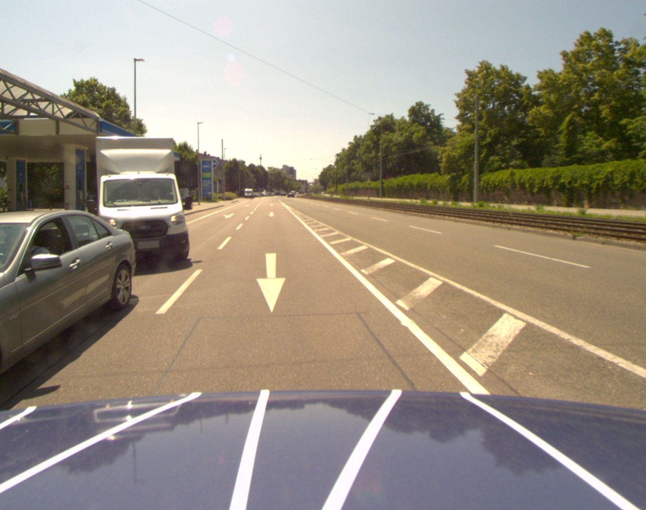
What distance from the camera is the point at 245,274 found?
8044 mm

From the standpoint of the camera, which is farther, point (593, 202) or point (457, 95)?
point (457, 95)

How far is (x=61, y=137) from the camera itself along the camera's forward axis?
18767 mm

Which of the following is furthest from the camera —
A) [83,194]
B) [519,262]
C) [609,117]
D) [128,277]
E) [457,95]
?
[457,95]

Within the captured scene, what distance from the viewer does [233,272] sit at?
8261mm

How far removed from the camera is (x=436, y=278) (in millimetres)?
7684

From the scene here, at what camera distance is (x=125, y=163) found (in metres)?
9.53

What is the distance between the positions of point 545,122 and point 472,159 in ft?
22.8

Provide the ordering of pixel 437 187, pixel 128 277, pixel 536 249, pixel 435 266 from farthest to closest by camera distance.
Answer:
pixel 437 187 → pixel 536 249 → pixel 435 266 → pixel 128 277

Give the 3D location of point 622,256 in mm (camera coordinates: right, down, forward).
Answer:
(7076, -86, 10721)

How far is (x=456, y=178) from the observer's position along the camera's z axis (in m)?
45.2

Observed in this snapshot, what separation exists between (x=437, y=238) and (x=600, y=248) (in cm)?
412

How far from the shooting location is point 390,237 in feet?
45.6

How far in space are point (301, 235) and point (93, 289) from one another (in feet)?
35.0

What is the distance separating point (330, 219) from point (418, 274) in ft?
48.6

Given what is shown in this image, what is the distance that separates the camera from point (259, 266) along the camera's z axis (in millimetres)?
8874

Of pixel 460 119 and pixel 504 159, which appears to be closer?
pixel 504 159

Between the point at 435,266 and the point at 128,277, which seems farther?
the point at 435,266

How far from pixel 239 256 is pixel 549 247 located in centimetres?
862

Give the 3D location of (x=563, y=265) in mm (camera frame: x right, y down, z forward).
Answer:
(5067, 135, 9423)

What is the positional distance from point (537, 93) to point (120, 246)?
46.7 m

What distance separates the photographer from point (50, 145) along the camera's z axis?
2159 centimetres

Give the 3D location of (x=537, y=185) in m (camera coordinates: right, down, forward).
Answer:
(16.30, -5.62, 32.55)
